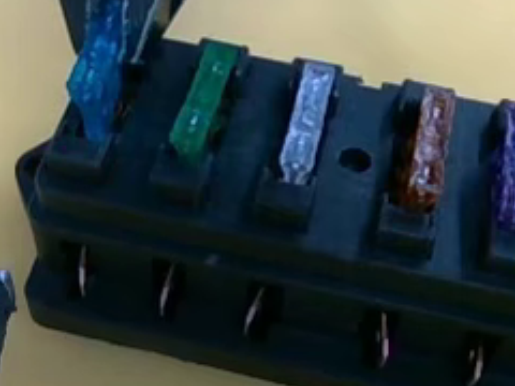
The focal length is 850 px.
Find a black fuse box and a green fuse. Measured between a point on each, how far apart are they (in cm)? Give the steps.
Black fuse box: pixel (322, 288), depth ≈ 12.0 cm
Green fuse: pixel (194, 123), depth ≈ 11.9 cm
Difference in the image plane ≈ 3.0 cm
Depth difference = 12.0 − 11.9 = 0.1 cm
Straight-line distance = √(difference in the image plane² + depth difference²) = √(3.0² + 0.1²) = 3.0 cm
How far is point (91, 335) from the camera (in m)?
0.137
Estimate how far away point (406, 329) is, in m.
0.124
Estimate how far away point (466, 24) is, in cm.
18.3
